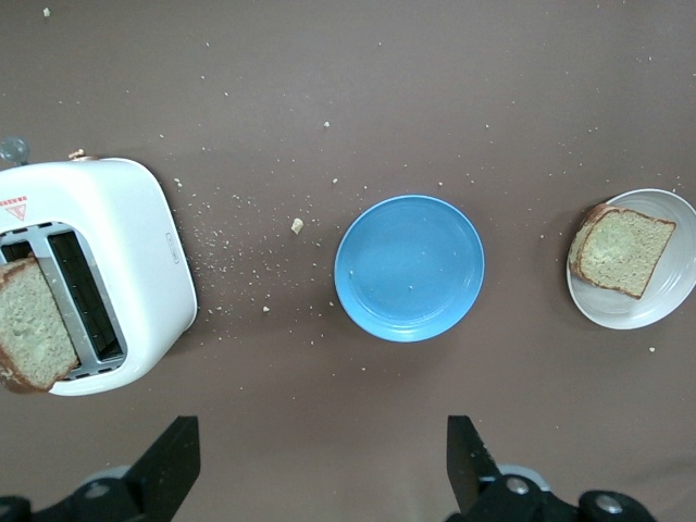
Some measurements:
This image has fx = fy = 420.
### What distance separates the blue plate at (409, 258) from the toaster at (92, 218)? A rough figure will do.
around 363mm

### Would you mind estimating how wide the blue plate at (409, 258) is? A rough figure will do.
around 195mm

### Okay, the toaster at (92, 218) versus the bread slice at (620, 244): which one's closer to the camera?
the toaster

